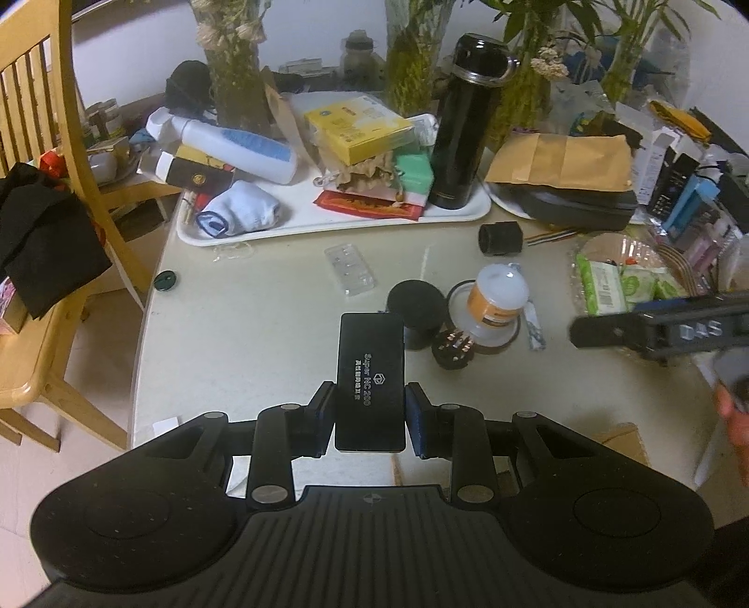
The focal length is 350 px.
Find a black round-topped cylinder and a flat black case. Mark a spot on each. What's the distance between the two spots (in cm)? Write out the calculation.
Black round-topped cylinder: at (417, 314), depth ≈ 31.1 cm
Flat black case: at (371, 379), depth ≈ 15.2 cm
Gap in the image plane ≈ 5.0 cm
Depth gap = 31.1 − 15.2 = 15.9 cm
Straight-line distance = √(gap in the image plane² + depth gap²) = √(5.0² + 15.9²) = 16.7 cm
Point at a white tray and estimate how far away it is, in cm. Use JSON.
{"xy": [328, 225], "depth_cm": 40.7}
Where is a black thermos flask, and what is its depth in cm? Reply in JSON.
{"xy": [468, 122], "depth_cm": 35.4}
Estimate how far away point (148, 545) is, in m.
0.038
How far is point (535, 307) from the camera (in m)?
0.380
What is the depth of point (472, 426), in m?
0.091
